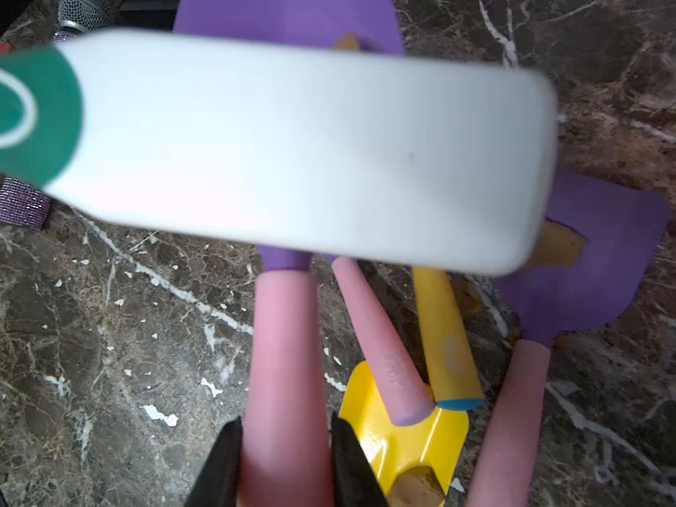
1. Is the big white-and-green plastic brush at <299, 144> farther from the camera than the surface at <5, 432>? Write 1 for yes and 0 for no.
0
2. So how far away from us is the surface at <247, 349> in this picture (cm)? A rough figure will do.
approximately 24 cm
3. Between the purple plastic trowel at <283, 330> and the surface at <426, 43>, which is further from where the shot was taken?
the surface at <426, 43>
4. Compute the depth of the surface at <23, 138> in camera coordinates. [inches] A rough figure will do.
approximately 2 in
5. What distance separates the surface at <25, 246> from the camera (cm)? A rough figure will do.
approximately 28 cm
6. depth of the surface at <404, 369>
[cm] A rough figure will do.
approximately 20 cm
